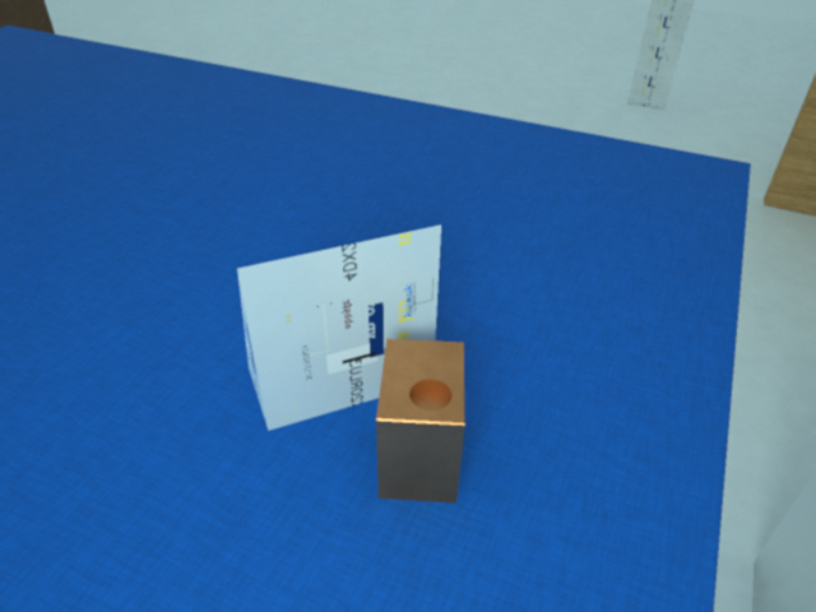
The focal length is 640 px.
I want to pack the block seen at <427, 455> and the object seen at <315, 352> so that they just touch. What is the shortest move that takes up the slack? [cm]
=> 1.9
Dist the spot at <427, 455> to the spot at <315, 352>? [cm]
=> 9.9
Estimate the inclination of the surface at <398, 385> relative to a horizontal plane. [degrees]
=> 0
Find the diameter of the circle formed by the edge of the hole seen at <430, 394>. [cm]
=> 2.4
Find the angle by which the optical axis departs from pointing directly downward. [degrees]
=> 51
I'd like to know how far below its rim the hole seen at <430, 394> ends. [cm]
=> 0.8
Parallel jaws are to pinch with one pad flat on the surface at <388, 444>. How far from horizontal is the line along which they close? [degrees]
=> 0
